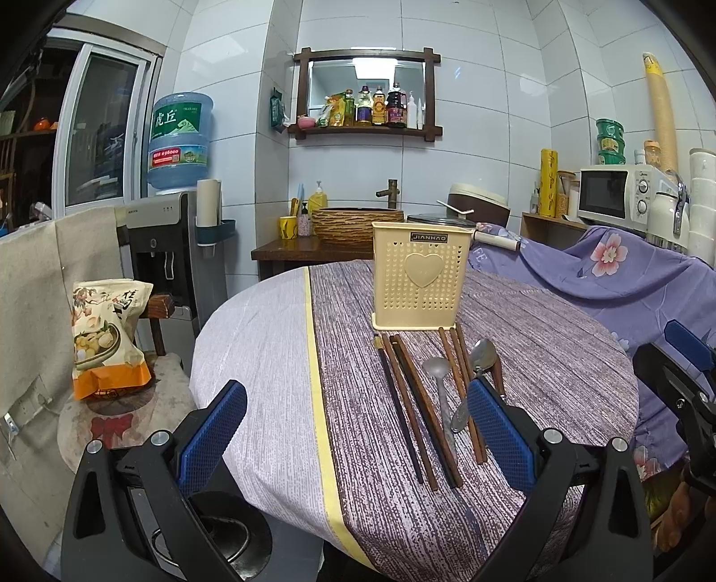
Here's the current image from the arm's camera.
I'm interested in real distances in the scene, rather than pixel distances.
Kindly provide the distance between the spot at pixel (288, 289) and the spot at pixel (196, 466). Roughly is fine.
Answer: I'd say 0.51 m.
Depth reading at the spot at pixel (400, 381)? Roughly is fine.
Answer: It's 0.29 m away.
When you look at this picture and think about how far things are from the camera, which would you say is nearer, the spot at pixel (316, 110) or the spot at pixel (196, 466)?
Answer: Looks like the spot at pixel (196, 466).
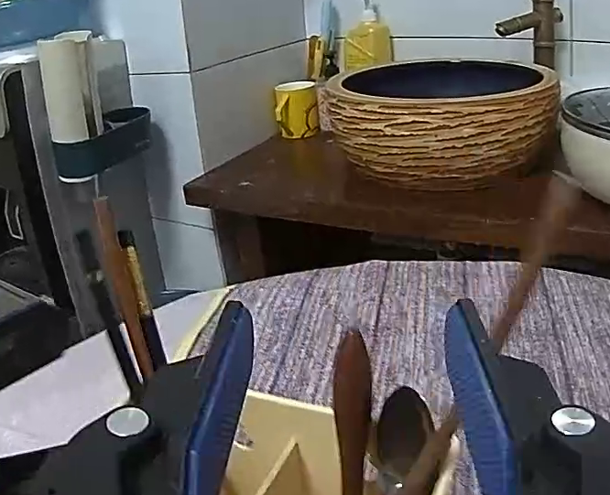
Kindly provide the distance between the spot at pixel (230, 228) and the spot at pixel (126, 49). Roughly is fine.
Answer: I'd say 0.40 m.
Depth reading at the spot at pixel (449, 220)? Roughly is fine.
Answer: It's 0.73 m away.
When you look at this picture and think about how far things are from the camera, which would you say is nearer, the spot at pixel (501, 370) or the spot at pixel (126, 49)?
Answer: Looks like the spot at pixel (501, 370).
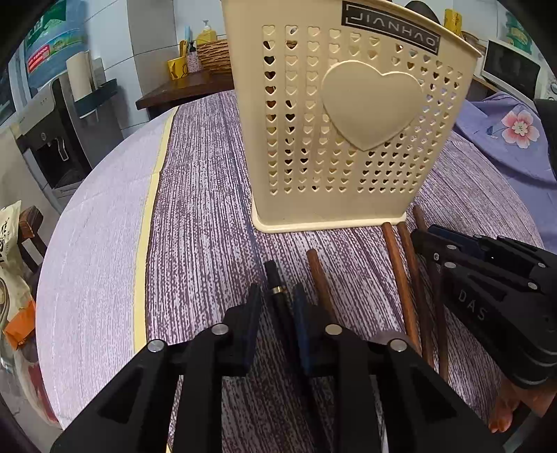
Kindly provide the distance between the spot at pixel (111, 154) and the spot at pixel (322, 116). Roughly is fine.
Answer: I'd say 0.35 m.
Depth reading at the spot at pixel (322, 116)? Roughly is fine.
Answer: It's 0.09 m away.
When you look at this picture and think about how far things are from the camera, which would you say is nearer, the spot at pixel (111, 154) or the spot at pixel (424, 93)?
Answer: Looks like the spot at pixel (424, 93).
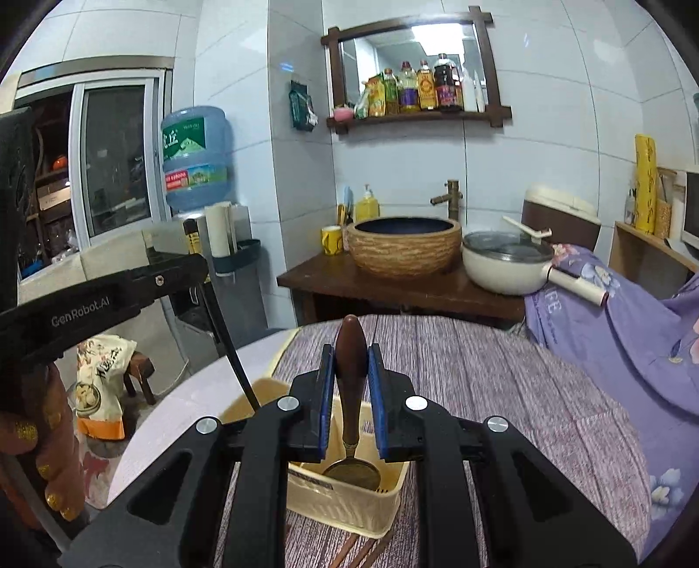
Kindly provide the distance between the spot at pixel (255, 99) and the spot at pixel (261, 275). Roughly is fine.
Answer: I'd say 0.70 m.
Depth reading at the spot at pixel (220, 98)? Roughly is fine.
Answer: It's 0.83 m away.
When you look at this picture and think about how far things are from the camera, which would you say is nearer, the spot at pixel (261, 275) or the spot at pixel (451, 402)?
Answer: Looks like the spot at pixel (451, 402).
